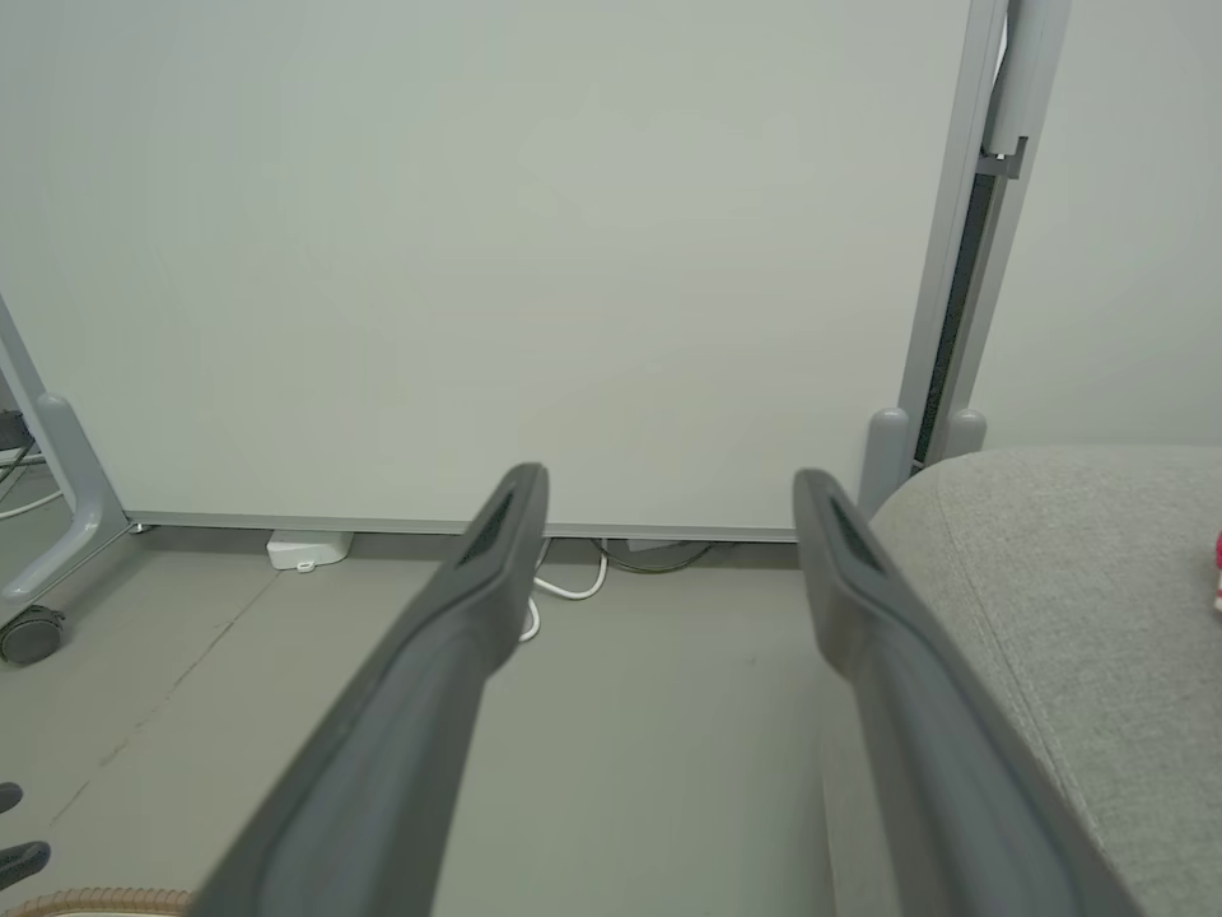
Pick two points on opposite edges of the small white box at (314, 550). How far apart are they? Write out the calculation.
Real size ≈ 9.5 cm
Endpoints: (267, 549), (346, 552)
Apparent size = √((346 - 267)² + (552 - 549)²) = 79 px
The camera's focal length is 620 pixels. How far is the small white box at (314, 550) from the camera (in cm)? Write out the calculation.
Depth = focal length · real size / apparent size = 620 · 9.5 / 79 = 74.6 cm
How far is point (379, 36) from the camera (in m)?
0.497
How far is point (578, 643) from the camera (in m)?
0.689
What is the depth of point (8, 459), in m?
0.998
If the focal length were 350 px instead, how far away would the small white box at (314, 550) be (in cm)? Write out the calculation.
Depth = focal length · real size / apparent size = 350 · 9.5 / 79 = 42.1 cm
